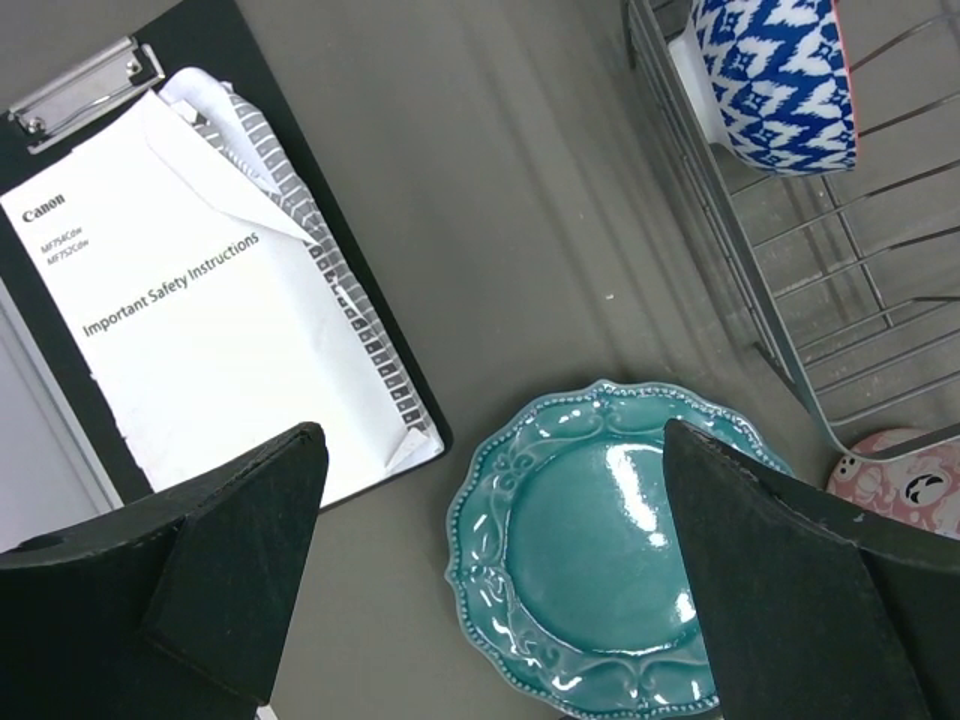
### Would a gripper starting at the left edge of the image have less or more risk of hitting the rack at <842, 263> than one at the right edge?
less

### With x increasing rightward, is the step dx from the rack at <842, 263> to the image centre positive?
no

